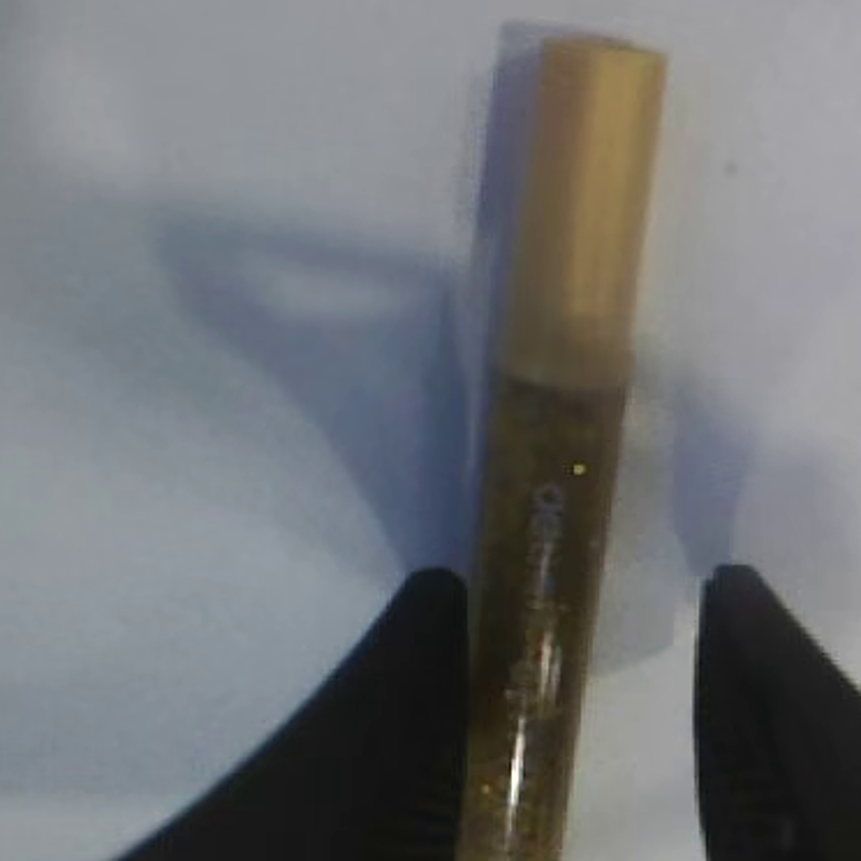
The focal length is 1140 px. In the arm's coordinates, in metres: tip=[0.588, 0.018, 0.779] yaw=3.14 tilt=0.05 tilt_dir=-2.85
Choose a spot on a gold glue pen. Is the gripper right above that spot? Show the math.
Gold glue pen: pixel (558, 528)
Where the gripper would land: (588, 684)
Error right in the picture ≈ -0.003 m
Error up in the picture ≈ 0.017 m
Picture right, in the arm's axes = (cos(yaw), sin(yaw)) = (cos(3.14), sin(3.14)) = (-1.000, 0.002)
Picture up, in the arm's axes = (-sin(yaw), cos(yaw)) = (-0.002, -1.000)
Move = error right * picture right + error up * picture up = -0.003 * (-1.000, 0.002) + 0.017 * (-0.002, -1.000) = (0.003, -0.017) m
New position = tip + move = (0.588, 0.018) + (0.003, -0.017) = (0.591, 0.001) m
Distance to move = sqrt(0.003^2 + (-0.017)^2) = 0.017 m
Lined up (within 0.02 m)? 0.017 < 0.02, so yes
